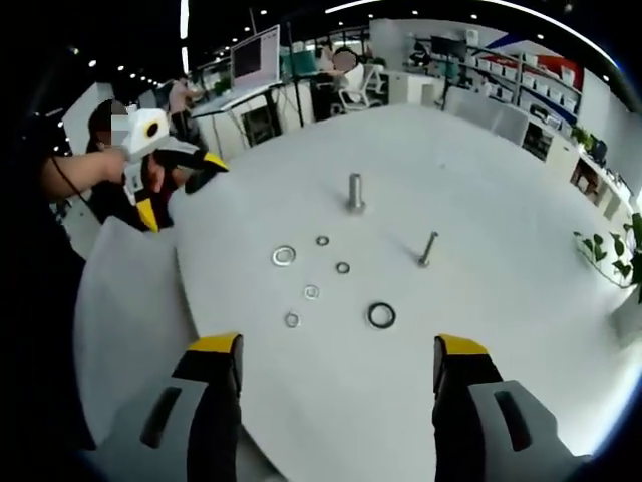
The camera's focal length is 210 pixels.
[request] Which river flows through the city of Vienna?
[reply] The Danube
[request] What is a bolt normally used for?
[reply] A bolt is used to fasten parts together, often with a nut.
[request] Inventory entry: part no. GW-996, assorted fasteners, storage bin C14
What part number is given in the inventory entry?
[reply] The part number is GW-996.
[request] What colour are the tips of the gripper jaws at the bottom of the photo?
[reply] The tips are yellow.
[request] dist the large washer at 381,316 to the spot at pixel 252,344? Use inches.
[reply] Approximately 6.1 inches.
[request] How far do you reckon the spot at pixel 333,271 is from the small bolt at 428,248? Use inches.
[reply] I'd say 4.9 inches.
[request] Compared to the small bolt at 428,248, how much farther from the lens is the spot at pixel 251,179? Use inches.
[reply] 8.6 inches farther.
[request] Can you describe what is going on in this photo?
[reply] A pale table holds a few metal bolts and several ring-shaped parts such as washers, with a pair of gripper jaws in the foreground. To the left, a person is holding another gripper with yellow tips. Behind the table is an office with desks, a monitor, shelves and a few people.
